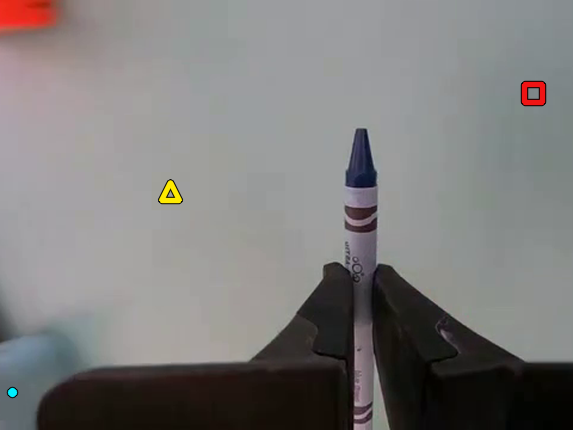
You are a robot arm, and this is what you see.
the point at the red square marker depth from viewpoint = 13.8 cm.
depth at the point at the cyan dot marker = 39.9 cm.
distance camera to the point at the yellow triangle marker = 25.9 cm.
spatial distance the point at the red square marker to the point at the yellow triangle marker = 21.0 cm.
